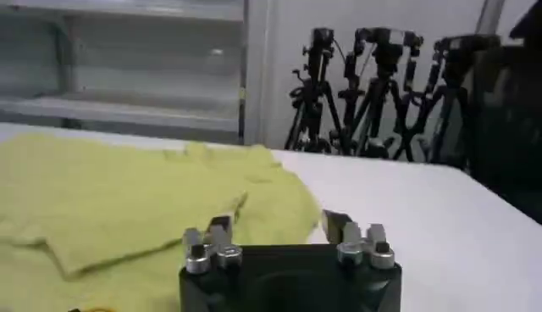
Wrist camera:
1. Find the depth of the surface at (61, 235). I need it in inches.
9.6 in
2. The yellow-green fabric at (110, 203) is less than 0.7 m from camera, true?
Yes
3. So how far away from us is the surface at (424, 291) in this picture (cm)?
21.3 cm
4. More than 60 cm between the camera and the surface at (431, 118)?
Yes
